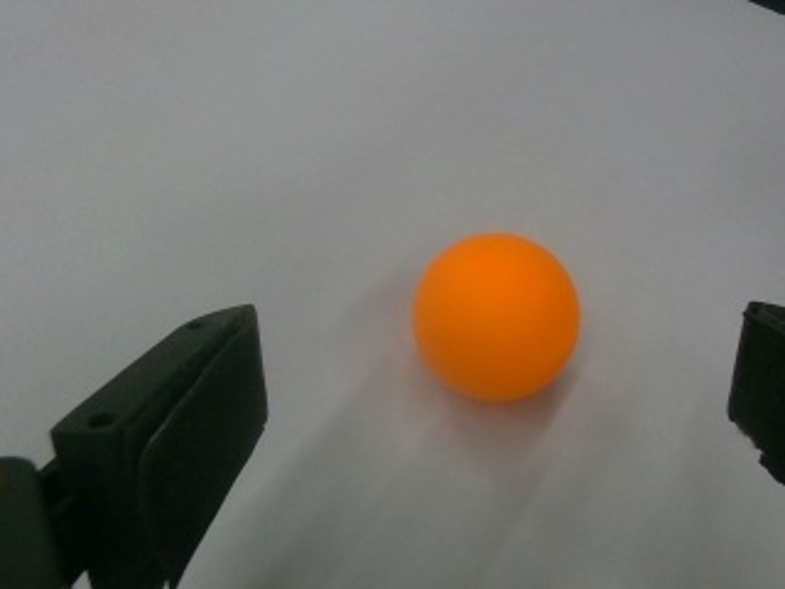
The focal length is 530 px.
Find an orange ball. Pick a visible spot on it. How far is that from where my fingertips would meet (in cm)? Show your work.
Where the fingertips would meet: pixel (489, 330), depth ≈ 11.4 cm
Orange ball: pixel (496, 315), depth ≈ 11.3 cm
Forward = object depth - fingertip depth = 11.3 - 11.4 = -0.1 cm
Right of the fingertips ≈ 0.2 cm
Down from the fingertips ≈ -0.3 cm
Total distance = √(forward² + right² + down²) = √((-0.1)² + 0.2² + (-0.3)²) = 0.4 cm
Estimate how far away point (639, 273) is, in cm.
17.2
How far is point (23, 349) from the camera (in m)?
0.13
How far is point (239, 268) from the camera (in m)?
0.15
